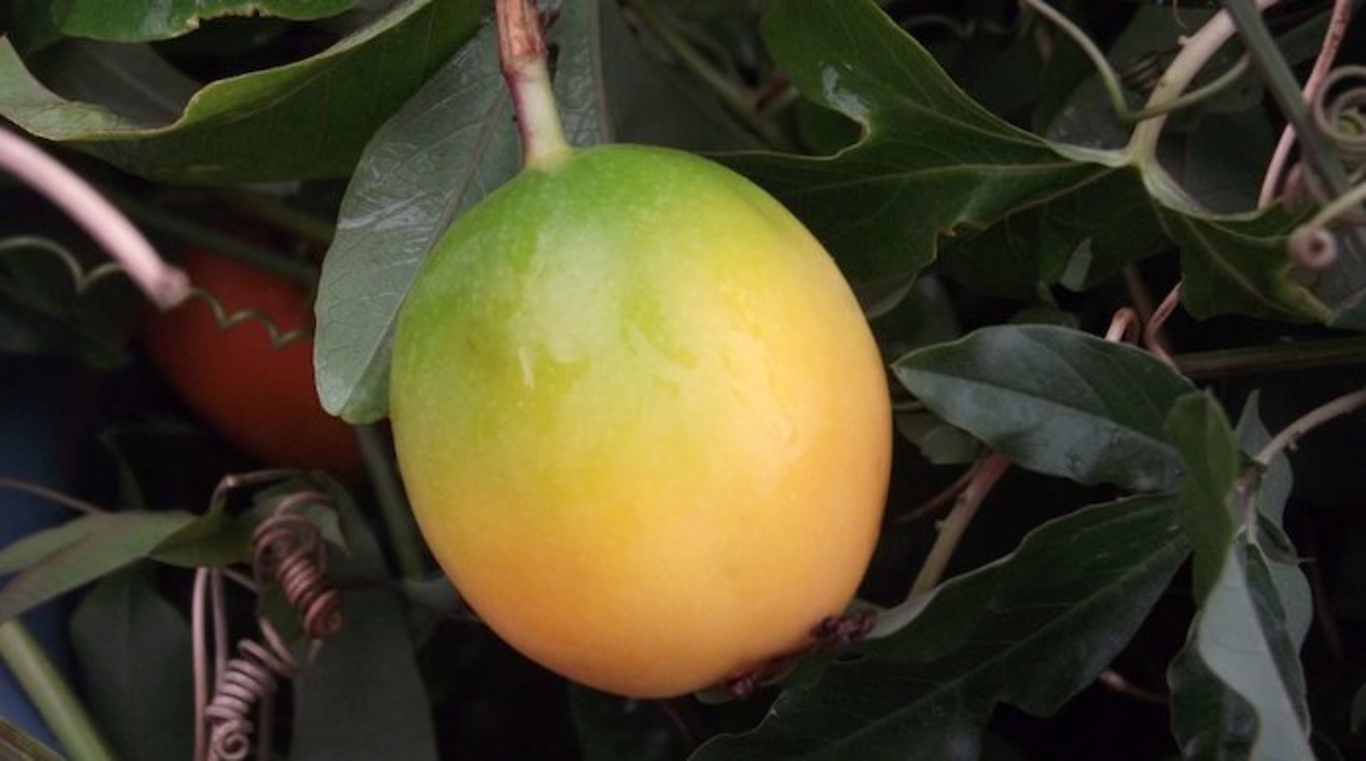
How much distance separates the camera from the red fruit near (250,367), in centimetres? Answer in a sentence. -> Seen from the camera, the red fruit near (250,367) lies at a depth of 35.9 centimetres.
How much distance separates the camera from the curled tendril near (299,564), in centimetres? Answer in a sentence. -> Seen from the camera, the curled tendril near (299,564) lies at a depth of 31.8 centimetres.
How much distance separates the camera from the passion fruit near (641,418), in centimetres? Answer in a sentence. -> Seen from the camera, the passion fruit near (641,418) lies at a depth of 25.2 centimetres.
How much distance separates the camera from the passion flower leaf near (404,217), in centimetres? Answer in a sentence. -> Seen from the camera, the passion flower leaf near (404,217) lies at a depth of 29.7 centimetres.
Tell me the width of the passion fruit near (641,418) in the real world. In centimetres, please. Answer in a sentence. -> The width of the passion fruit near (641,418) is 5.5 centimetres.
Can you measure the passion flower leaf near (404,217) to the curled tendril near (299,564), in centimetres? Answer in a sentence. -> The actual distance between the passion flower leaf near (404,217) and the curled tendril near (299,564) is close to 4.9 centimetres.
